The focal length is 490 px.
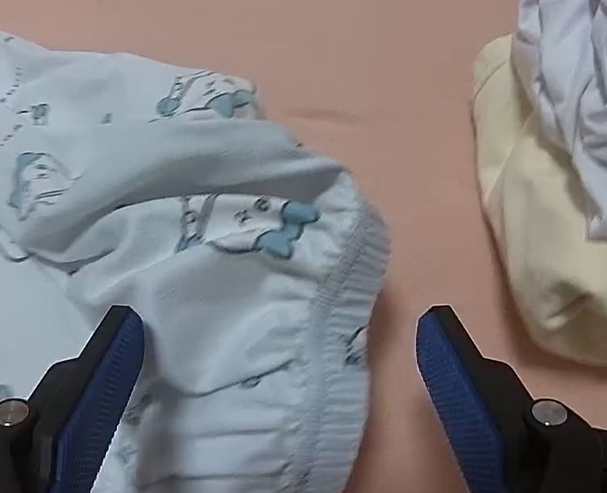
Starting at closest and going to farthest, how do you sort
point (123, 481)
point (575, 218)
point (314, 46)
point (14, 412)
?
point (14, 412)
point (123, 481)
point (575, 218)
point (314, 46)

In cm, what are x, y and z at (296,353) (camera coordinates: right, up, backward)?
(-0.2, -2.9, -13.1)

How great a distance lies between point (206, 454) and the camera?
0.119m

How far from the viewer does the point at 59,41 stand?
250mm

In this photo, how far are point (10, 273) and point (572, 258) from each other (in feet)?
0.664

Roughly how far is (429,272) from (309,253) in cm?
9.0

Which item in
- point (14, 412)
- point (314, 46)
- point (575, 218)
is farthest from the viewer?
point (314, 46)

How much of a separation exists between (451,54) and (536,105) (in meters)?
0.114

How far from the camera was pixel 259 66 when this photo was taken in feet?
0.825

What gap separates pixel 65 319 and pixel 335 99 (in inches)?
6.59

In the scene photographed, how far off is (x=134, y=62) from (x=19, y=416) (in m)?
0.168

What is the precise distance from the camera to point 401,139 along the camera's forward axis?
0.238 metres

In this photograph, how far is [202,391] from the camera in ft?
0.409

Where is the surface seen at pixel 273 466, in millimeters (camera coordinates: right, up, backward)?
(-7, -59, -124)

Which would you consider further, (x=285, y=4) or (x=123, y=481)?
(x=285, y=4)

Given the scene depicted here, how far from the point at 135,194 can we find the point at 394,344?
0.115 meters

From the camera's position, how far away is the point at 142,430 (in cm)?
12.1

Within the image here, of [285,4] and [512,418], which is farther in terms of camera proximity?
[285,4]

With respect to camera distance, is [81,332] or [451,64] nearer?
[81,332]

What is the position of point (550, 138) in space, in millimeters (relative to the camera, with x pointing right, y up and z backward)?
(93, 38, -166)

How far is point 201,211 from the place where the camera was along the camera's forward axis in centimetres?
13.9

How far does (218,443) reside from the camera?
12.1 cm

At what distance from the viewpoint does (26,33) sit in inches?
9.90
